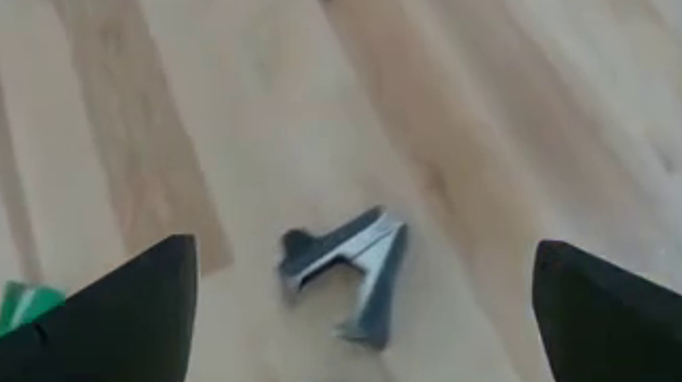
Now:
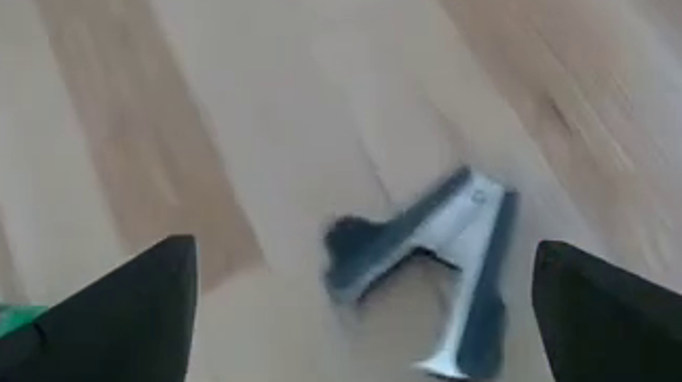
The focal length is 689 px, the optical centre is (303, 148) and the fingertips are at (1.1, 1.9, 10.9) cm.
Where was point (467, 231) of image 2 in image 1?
[373, 247]
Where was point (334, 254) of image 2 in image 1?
[286, 252]
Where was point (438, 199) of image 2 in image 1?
[357, 224]
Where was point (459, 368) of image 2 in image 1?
[359, 340]
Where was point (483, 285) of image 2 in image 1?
[380, 285]
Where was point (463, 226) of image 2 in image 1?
[371, 244]
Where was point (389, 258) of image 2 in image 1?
[322, 260]
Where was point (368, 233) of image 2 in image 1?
[308, 241]
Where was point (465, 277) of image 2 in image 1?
[368, 279]
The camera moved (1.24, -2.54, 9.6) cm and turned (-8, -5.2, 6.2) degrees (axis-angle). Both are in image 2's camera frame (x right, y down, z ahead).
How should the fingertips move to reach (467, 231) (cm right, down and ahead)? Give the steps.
Same point in image 1: (373, 247)
Lens distortion: small
Without the rotation = (373, 247) rotated by (8, 5.2, -6.2) degrees = (441, 139)
Disparity in y = 139 - 231 = -92 px
Pixels from centre = 139 - 148 = -9 px
Depth = (focal length * move down - pixels from centre * move ahead) / disparity = (689 * (-2.54) - (-9) * 9.6) / (-92) = (-1750.06 - (-86.4)) / (-92) = -1663.66 / (-92) = 18.1 cm
Right of the camera = (x - centre x) * depth / focal length = (467 - 303) * 18.1 / 689 = 4.3 cm
Down from the camera = (y - centre y) * depth / focal length = (231 - 148) * 18.1 / 689 = 2.2 cm
From the fingertips = (right, down, depth) - fingertips = (4.3, 2.2, 18.1) - (1.1, 1.9, 10.9) = (3.2, 0.3, 7.2) cm
Between the fingers? no
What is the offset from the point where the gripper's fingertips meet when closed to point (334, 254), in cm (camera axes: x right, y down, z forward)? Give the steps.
Same point in image 1: (286, 252)
Lens distortion: small
Without the rotation = (286, 252) rotated by (8, 5.2, -6.2) degrees = (354, 153)
Disparity in y = 153 - 254 = -101 px
Pixels from centre = 153 - 148 = 5 px
Depth = (focal length * move down - pixels from centre * move ahead) / disparity = (689 * (-2.54) - 5 * 9.6) / (-101) = (-1750.06 - 48) / (-101) = -1798.06 / (-101) = 17.8 cm
Right of the camera = (x - centre x) * depth / focal length = (334 - 303) * 17.8 / 689 = 0.8 cm
Down from the camera = (y - centre y) * depth / focal length = (254 - 148) * 17.8 / 689 = 2.7 cm
From the fingertips = (right, down, depth) - fingertips = (0.8, 2.7, 17.8) - (1.1, 1.9, 10.9) = (-0.3, 0.8, 6.9) cm
Between the fingers? no
